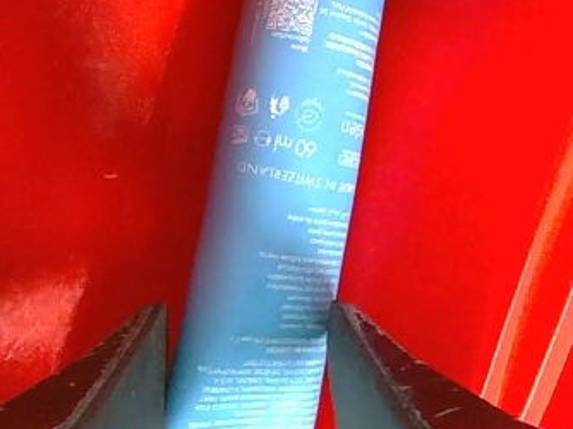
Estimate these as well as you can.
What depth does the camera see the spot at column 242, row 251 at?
5.4 in
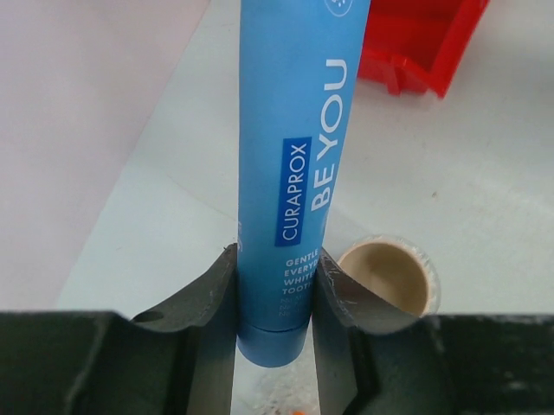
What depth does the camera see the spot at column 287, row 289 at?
4.2 in
